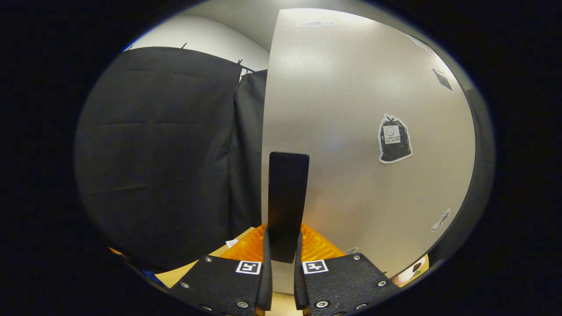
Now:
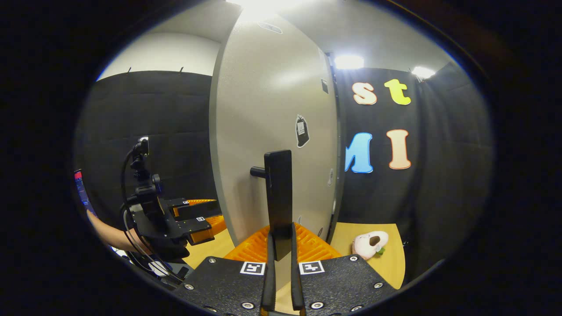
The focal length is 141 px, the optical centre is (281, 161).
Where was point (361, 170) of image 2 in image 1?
hidden
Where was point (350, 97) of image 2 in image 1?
hidden
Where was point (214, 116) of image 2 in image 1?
moved
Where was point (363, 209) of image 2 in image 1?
hidden
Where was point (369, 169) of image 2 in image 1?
hidden
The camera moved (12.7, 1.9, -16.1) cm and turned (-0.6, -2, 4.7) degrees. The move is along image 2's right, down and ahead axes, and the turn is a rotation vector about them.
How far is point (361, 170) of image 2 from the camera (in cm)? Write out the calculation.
Same point in image 1: hidden, so can't triangulate
Estimated depth ≈ 84.4 cm
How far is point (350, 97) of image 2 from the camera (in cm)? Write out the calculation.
Same point in image 1: hidden, so can't triangulate
Estimated depth ≈ 91.2 cm
